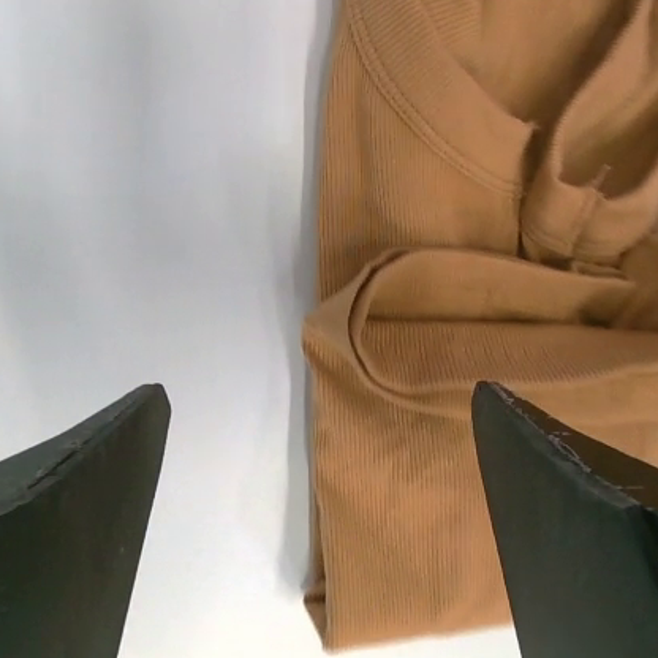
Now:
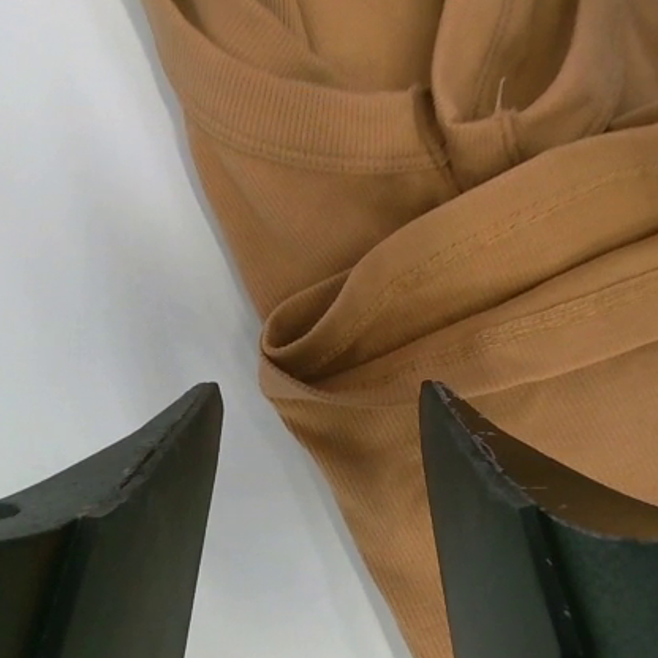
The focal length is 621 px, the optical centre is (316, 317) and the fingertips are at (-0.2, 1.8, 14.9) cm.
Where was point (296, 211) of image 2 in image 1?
[402, 175]
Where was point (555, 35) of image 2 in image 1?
[634, 142]
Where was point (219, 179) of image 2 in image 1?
[348, 109]
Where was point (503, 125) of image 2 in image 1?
[587, 201]
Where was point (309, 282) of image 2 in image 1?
[384, 244]
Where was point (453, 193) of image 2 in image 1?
[512, 224]
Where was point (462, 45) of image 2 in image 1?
[584, 115]
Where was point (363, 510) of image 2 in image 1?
[338, 436]
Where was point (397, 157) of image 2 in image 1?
[495, 176]
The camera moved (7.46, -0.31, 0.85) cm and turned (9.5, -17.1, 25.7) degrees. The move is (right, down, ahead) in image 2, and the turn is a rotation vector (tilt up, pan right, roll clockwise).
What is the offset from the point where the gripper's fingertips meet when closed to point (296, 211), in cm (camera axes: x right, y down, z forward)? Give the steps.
Same point in image 1: (402, 175)
Lens distortion: small
With the camera's turn undone = (402, 175) rotated by (-9.5, 17.1, -25.7) degrees = (540, 205)
Disparity in x = 540 - 296 = 244 px
Pixels from centre = 540 - 316 = 224 px
Depth = (focal length × move right - pixels from centre × move ahead) / disparity = (621 × 7.46 - 224 × 0.85) / 244 = (4632.66 - 190.4) / 244 = 4442.26 / 244 = 18.2 cm
Right of the camera = (x - centre x) × depth / focal length = (296 - 316) × 18.2 / 621 = -0.6 cm
Down from the camera = (y - centre y) × depth / focal length = (211 - 317) × 18.2 / 621 = -3.1 cm
From the fingertips = (right, down, depth) - fingertips = (-0.6, -3.1, 18.2) - (-0.2, 1.8, 14.9) = (-0.4, -4.9, 3.3) cm
Is that point where the fingertips would close? no
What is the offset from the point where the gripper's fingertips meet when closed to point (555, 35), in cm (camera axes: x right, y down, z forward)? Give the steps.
Same point in image 1: (634, 142)
Lens distortion: small
With the camera's turn undone = (634, 142) rotated by (-9.5, 17.1, -25.7) degrees = (772, 43)
Disparity in x = 772 - 555 = 217 px
Pixels from centre = 772 - 316 = 456 px
Depth = (focal length × move right - pixels from centre × move ahead) / disparity = (621 × 7.46 - 456 × 0.85) / 217 = (4632.66 - 387.6) / 217 = 4245.06 / 217 = 19.6 cm
Right of the camera = (x - centre x) × depth / focal length = (555 - 316) × 19.6 / 621 = 7.5 cm
Down from the camera = (y - centre y) × depth / focal length = (35 - 317) × 19.6 / 621 = -8.9 cm
From the fingertips = (right, down, depth) - fingertips = (7.5, -8.9, 19.6) - (-0.2, 1.8, 14.9) = (7.7, -10.7, 4.7) cm
Is that point where the fingertips would close? no
